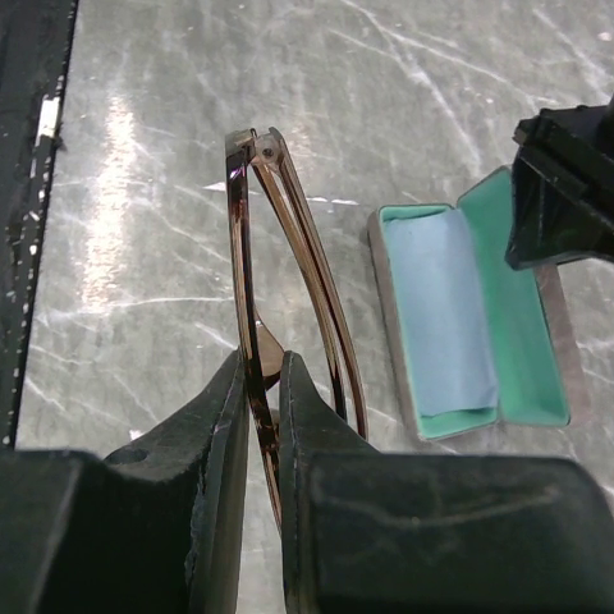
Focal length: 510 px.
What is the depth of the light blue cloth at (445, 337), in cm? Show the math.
Actual size ≈ 13.6 cm
Endpoints: (425, 217), (458, 409)
Apparent size = sqrt((458 - 425)^2 + (409 - 217)^2) = 195 px
Depth = focal length * actual size / apparent size = 510 * 13.6 / 195 = 35.6 cm
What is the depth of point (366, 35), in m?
0.40
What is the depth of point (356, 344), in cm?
35.3
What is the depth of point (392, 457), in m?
0.03
